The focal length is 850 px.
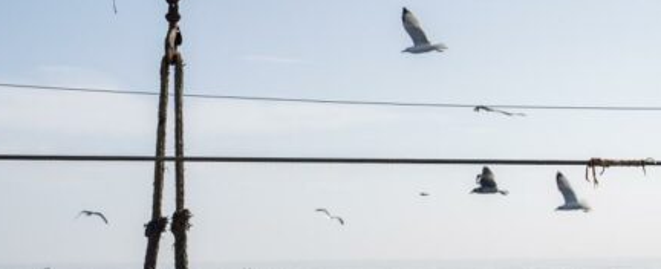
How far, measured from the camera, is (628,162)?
17.8 ft

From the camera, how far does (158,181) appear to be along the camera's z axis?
487 cm

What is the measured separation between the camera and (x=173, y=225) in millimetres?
4954

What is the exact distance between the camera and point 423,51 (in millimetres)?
10332

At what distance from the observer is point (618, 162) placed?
17.7ft
